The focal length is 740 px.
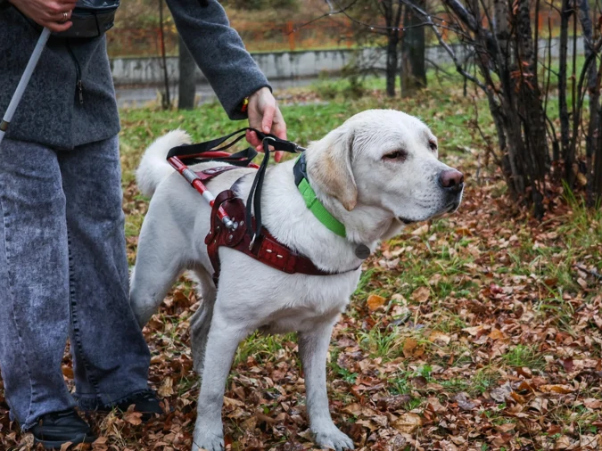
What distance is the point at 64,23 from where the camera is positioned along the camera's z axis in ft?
8.50

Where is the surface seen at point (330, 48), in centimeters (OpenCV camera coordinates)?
(114, -687, 2859)

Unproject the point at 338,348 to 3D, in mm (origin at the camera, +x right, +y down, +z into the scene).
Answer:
(215, 705, 4233)

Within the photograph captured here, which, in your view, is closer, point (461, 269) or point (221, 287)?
point (221, 287)

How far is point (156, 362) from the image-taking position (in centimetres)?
418

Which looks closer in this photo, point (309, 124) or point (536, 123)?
point (536, 123)

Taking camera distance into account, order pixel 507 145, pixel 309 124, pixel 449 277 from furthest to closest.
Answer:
pixel 309 124 → pixel 507 145 → pixel 449 277

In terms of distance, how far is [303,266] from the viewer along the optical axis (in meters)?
2.86

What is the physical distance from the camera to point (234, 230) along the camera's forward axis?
297cm

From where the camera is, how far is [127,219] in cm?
675

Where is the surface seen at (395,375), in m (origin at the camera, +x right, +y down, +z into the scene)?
(0.49, 0.78, 3.83)

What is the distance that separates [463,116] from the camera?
11.1 meters

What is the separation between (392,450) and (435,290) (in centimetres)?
203

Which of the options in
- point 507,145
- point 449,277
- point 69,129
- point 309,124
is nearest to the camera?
point 69,129

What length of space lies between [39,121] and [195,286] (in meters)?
2.41

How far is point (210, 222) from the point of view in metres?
3.19

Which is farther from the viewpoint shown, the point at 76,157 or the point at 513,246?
the point at 513,246

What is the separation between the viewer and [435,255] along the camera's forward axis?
5.50 m

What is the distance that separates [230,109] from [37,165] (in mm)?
945

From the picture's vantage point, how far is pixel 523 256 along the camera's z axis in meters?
5.28

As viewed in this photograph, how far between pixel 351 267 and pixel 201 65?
49.0 inches

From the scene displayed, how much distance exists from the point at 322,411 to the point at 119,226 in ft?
4.11

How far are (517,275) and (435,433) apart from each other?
2034mm
